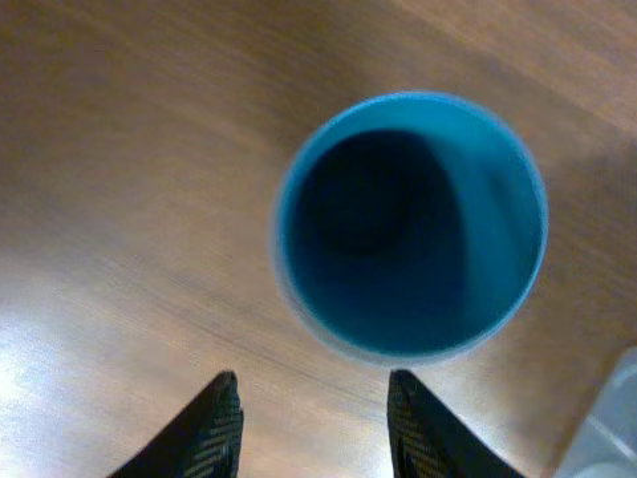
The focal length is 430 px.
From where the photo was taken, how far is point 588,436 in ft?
1.10

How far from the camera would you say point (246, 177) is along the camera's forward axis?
307 mm

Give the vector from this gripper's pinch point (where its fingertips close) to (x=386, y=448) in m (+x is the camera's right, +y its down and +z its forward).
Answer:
(0.055, 0.131, 0.242)

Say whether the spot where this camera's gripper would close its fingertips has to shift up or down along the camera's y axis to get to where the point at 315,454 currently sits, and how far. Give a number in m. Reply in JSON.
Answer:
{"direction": "down", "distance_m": 0.136}

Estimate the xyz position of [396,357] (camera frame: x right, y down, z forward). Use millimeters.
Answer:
(27, 41, 148)

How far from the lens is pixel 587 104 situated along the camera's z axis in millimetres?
302

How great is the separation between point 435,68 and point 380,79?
39mm

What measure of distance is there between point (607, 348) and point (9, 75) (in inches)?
18.86

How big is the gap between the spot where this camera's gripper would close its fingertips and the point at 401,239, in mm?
211

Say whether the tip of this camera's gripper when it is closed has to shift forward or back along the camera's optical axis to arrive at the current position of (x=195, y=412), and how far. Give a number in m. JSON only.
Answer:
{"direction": "back", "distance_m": 0.022}

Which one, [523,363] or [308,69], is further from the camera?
[523,363]

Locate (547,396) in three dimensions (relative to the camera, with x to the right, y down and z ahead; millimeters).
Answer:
(178, 122, 333)

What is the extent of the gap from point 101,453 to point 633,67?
488mm

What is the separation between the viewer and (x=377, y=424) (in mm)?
334

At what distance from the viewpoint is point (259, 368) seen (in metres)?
0.33

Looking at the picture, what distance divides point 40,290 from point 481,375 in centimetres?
33.8

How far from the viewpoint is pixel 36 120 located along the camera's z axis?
0.30m

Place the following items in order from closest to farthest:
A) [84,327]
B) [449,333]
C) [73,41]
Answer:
[449,333] → [73,41] → [84,327]

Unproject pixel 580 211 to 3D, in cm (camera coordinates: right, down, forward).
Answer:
(19.1, -2.0, 31.2)

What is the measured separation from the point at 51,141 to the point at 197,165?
0.10m

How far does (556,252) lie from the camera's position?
1.038 feet

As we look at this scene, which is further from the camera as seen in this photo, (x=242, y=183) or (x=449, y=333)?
(x=242, y=183)

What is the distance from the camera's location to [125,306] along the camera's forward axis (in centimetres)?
31.9

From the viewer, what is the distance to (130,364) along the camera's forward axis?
32.6cm

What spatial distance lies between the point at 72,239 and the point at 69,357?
91mm

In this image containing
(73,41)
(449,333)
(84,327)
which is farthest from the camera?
(84,327)

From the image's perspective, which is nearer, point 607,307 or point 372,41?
point 372,41
